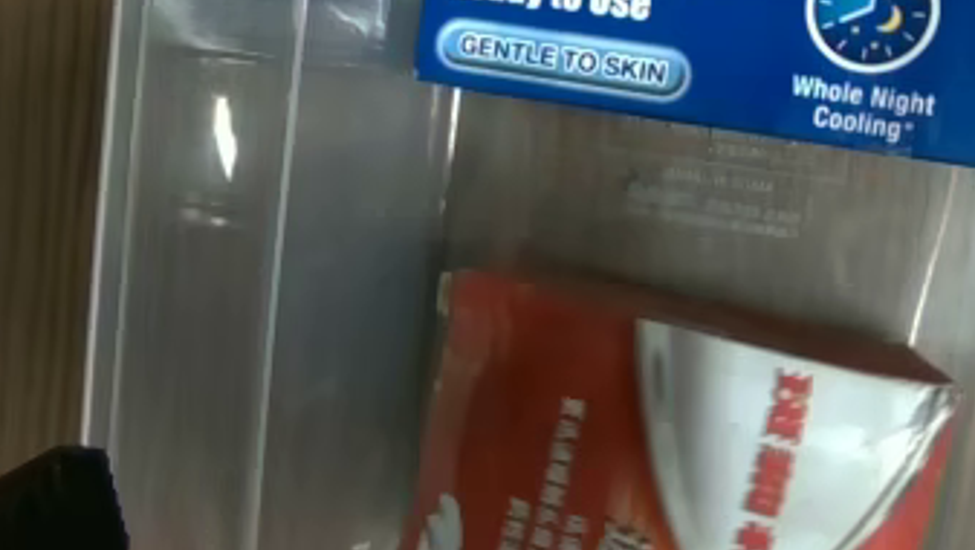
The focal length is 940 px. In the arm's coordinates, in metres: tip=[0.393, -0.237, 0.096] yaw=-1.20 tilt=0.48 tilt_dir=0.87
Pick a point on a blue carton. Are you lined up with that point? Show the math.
Blue carton: pixel (860, 56)
Spot straight below the gripper: (628, 349)
Error right in the picture ≈ 0.036 m
Error up in the picture ≈ 0.049 m
Picture right, in the arm's axes = (cos(yaw), sin(yaw)) = (cos(-1.20), sin(-1.20)) = (0.362, -0.932)
Picture up, in the arm's axes = (-sin(yaw), cos(yaw)) = (0.932, 0.362)
Move = error right × picture right + error up × picture up = 0.036 × (0.362, -0.932) + 0.049 × (0.932, 0.362) = (0.059, -0.016) m
New position = tip + move = (0.393, -0.237) + (0.059, -0.016) = (0.452, -0.253) m
Distance to move = √(0.059² + (-0.016)²) = 0.061 m
Lined up (within 0.02 m)? 0.061 ≥ 0.02, so no
